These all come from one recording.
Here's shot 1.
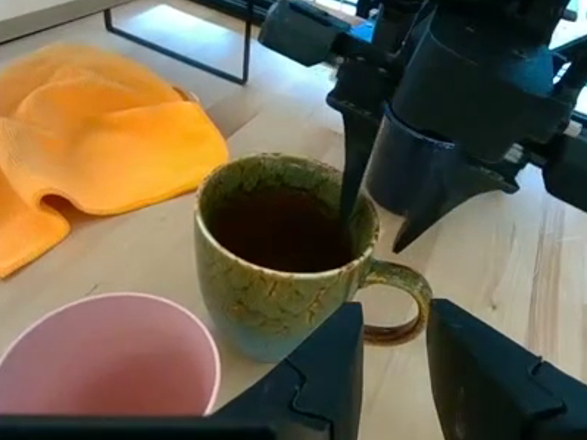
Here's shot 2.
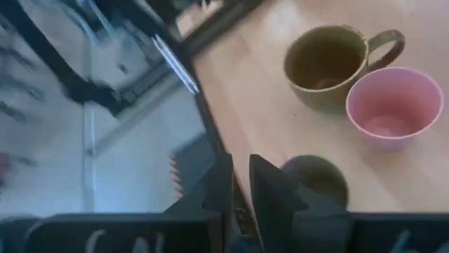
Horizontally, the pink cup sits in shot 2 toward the right.
